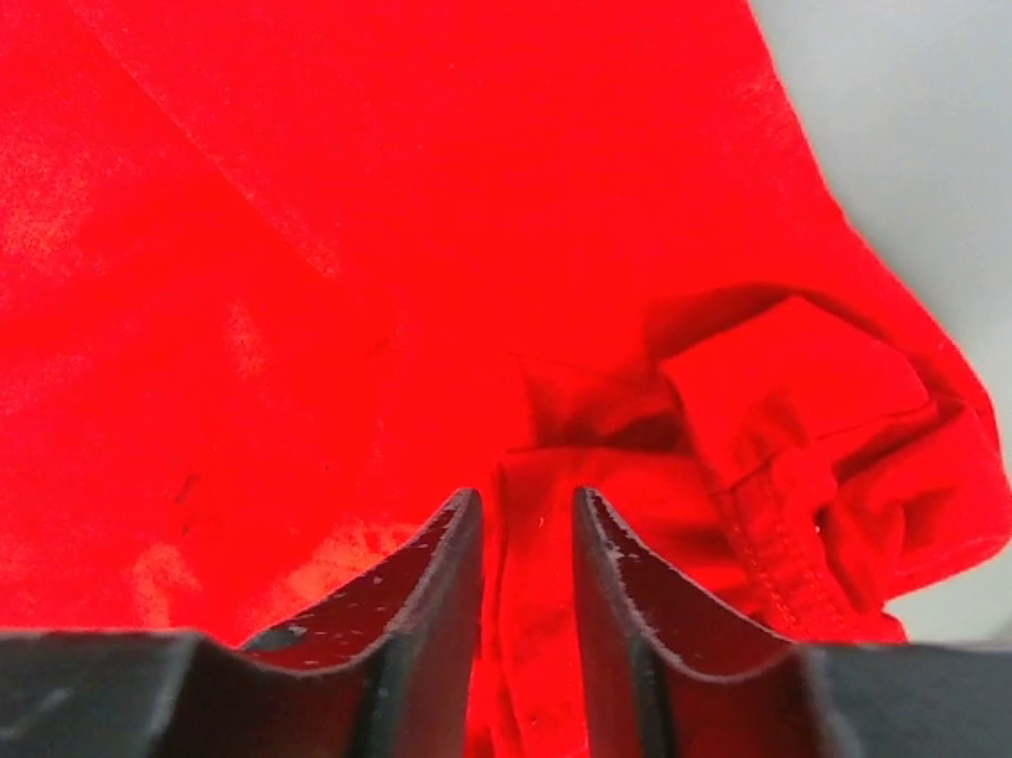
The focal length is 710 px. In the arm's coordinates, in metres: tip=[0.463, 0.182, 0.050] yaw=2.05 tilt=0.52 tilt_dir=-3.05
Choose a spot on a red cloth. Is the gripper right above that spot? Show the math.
Red cloth: at (337, 248)
Where the gripper would land: (513, 473)
Error right in the picture ≈ -0.035 m
Error up in the picture ≈ 0.051 m
Picture right, in the arm's axes = (cos(yaw), sin(yaw)) = (cos(2.05), sin(2.05)) = (-0.461, 0.887)
Picture up, in the arm's axes = (-sin(yaw), cos(yaw)) = (-0.887, -0.461)
Move = error right × picture right + error up × picture up = -0.035 × (-0.461, 0.887) + 0.051 × (-0.887, -0.461) = (-0.029, -0.055) m
Goal = tip + move = (0.463, 0.182) + (-0.029, -0.055) = (0.434, 0.127) m
Length of the move = √((-0.029)² + (-0.055)²) = 0.062 m
Lined up (within 0.02 m)? 0.062 ≥ 0.02, so no
